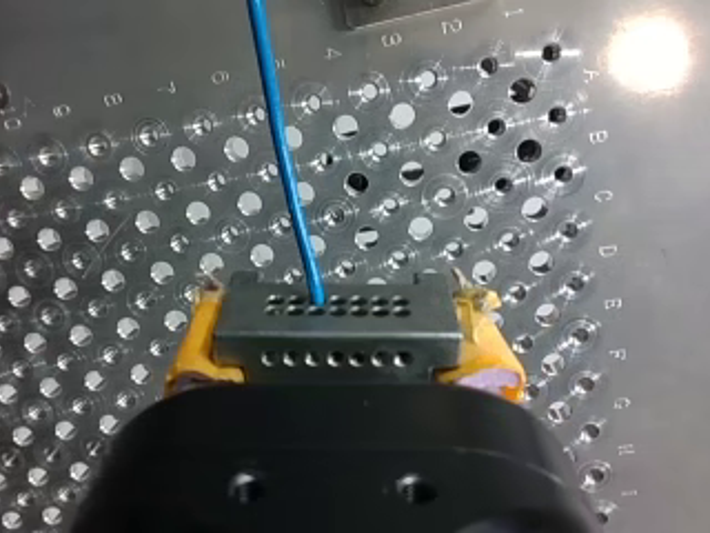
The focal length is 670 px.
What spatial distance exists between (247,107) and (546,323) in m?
0.144

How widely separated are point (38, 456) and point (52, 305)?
6.9 centimetres

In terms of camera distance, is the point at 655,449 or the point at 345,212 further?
the point at 655,449

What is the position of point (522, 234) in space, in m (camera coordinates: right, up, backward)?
(0.065, 0.012, -0.262)

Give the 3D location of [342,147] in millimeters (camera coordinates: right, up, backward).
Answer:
(-4, 43, -243)

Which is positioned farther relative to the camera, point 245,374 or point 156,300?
point 156,300

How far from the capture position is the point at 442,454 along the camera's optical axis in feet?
0.252

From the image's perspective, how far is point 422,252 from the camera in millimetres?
259

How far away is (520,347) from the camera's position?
275mm

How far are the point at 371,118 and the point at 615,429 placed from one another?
16.4 centimetres

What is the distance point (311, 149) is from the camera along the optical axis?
24.4 centimetres

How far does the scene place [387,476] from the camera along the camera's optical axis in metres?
0.073

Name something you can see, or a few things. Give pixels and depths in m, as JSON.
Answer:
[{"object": "connector", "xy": [333, 347], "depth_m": 0.112}]

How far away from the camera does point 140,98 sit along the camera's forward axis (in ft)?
0.798

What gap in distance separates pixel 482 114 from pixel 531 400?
119mm

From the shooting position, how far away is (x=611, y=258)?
26.2 cm

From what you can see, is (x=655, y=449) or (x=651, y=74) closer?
(x=651, y=74)

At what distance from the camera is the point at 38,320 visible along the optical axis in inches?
10.59
